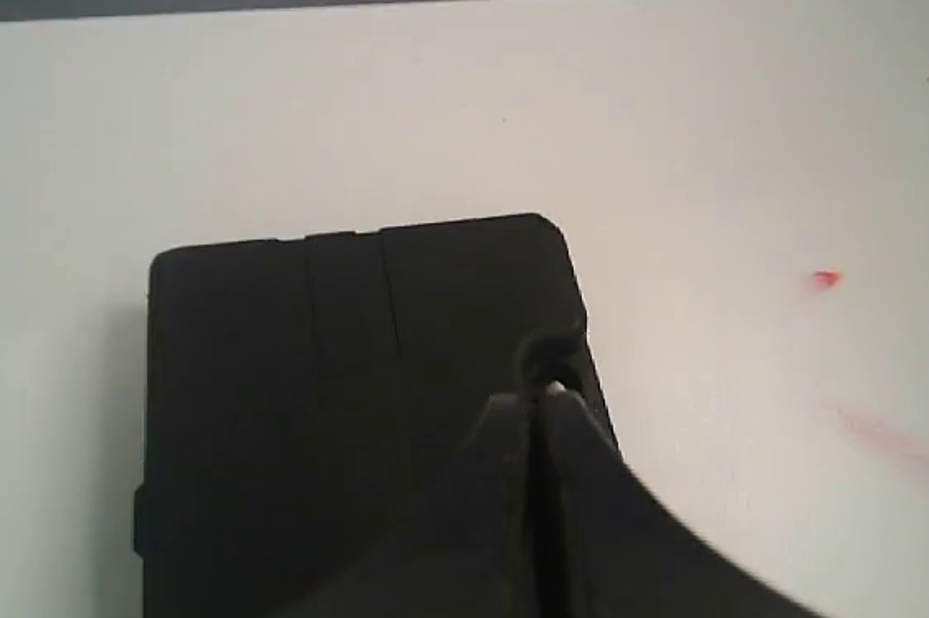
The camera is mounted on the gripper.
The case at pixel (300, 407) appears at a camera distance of 36.7 centimetres.
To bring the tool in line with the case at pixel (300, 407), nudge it left.
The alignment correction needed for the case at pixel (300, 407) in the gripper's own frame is 10.3 centimetres to the left and 11.5 centimetres down.
